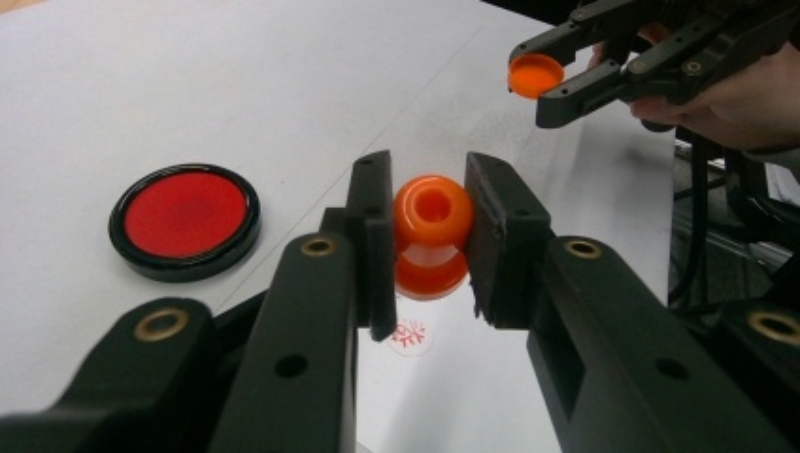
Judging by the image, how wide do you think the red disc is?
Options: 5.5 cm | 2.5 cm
5.5 cm
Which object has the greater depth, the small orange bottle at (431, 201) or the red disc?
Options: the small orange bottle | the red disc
the red disc
